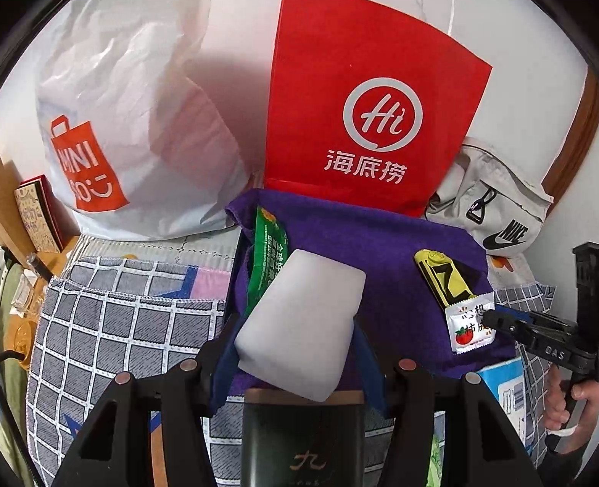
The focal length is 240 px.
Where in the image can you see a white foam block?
(301, 323)

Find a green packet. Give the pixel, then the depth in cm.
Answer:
(268,250), 22.3 cm

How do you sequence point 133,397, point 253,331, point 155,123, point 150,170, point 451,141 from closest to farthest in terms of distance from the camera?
1. point 133,397
2. point 253,331
3. point 155,123
4. point 150,170
5. point 451,141

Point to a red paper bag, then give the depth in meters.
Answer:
[369,109], 0.196 meters

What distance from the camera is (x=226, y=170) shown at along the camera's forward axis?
0.23m

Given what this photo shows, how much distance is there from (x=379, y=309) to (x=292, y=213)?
148 mm

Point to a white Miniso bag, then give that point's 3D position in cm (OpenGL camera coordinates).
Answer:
[129, 128], at (-11.6, 8.2, -11.5)

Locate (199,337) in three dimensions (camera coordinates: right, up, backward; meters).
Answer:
(-0.091, -0.084, -0.187)

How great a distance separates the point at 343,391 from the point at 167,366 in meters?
0.15

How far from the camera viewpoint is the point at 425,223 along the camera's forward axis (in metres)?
0.30

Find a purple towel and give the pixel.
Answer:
(377, 254)

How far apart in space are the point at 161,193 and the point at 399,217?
0.910 feet

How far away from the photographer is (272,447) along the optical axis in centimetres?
9.7

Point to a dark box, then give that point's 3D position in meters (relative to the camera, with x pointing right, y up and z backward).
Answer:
(301,445), at (0.001, -0.117, -0.100)

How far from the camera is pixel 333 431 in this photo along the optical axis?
0.354ft

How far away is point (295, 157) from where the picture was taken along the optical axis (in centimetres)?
24.6

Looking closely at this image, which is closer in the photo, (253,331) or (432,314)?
(253,331)

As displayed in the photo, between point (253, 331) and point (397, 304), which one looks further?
point (397, 304)

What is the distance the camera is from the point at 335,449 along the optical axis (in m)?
0.10

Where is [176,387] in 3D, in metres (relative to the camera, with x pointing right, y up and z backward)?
(-0.039, -0.045, -0.057)

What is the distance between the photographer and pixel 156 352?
0.551 ft

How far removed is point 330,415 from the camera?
11.5cm

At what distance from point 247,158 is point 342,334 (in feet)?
0.83
